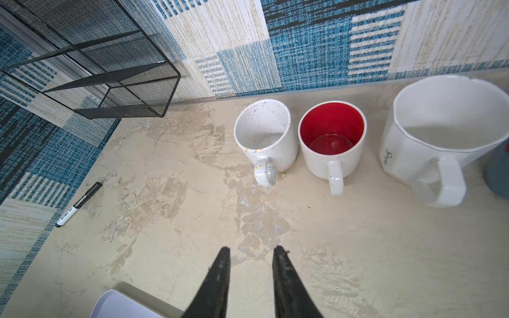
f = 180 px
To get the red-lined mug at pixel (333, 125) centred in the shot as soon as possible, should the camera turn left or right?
right
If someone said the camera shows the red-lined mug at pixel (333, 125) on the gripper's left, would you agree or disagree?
disagree
